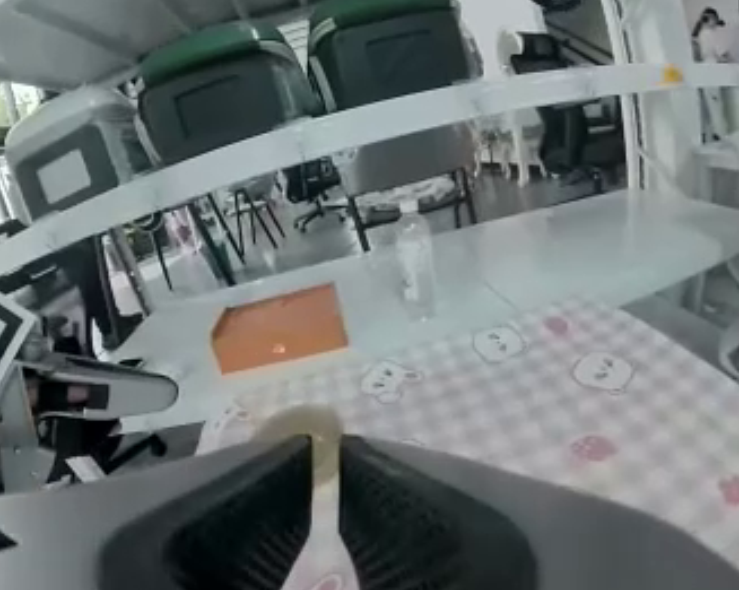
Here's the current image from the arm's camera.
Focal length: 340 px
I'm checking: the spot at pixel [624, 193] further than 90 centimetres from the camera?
Yes.
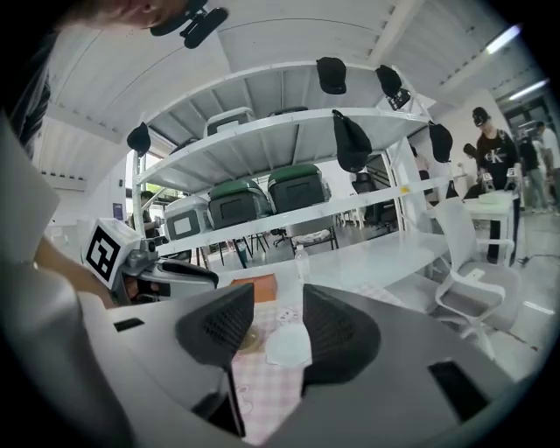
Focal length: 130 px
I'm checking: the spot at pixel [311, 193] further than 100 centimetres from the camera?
No.
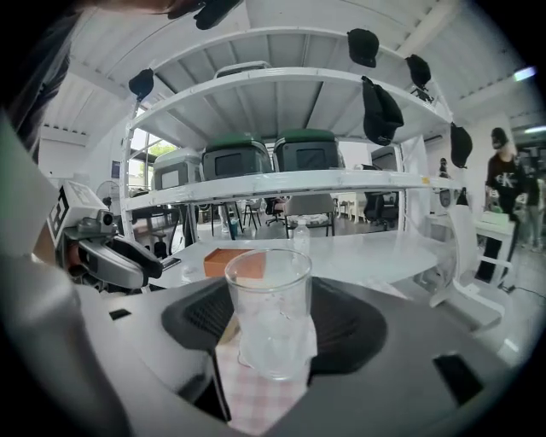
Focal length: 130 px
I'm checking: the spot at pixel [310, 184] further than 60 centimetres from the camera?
No.
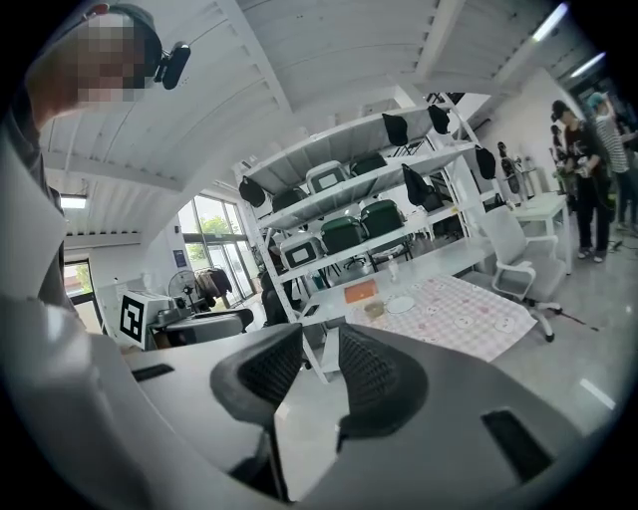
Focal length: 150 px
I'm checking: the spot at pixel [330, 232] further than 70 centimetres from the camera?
Yes.
